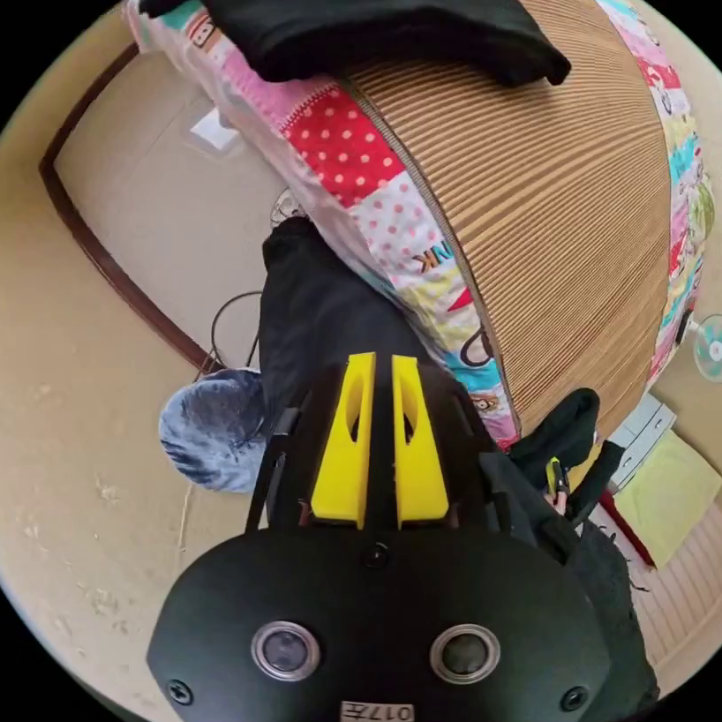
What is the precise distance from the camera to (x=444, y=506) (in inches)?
2.37

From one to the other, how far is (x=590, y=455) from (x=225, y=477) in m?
0.894

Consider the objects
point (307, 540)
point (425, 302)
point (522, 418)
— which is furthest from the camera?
point (522, 418)

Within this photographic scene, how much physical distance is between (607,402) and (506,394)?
2.176 feet

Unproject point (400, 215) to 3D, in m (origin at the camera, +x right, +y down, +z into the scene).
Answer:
(0.035, -0.139, 0.214)

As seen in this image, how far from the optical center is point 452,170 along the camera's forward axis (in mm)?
194

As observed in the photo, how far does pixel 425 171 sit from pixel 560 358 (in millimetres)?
379

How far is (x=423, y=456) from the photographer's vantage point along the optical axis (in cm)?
7.4

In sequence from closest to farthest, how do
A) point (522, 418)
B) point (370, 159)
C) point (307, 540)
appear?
point (307, 540), point (370, 159), point (522, 418)

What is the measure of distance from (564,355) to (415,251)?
13.54 inches

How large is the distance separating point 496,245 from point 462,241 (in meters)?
0.045

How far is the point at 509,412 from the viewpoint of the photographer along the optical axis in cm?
40.5

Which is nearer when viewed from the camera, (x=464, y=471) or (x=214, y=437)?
(x=464, y=471)

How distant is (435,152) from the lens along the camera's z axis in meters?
0.182

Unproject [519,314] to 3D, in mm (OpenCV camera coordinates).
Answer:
(207, -62, 282)

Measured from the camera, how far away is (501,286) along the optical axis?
0.254 meters

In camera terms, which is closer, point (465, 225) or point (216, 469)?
point (465, 225)

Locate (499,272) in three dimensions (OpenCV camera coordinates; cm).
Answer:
(15.5, -10.2, 24.5)

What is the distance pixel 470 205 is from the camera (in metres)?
0.211

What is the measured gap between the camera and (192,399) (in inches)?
10.82

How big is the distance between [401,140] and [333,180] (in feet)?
0.240

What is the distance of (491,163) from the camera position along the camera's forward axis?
0.618 ft

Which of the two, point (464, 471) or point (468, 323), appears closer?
point (464, 471)
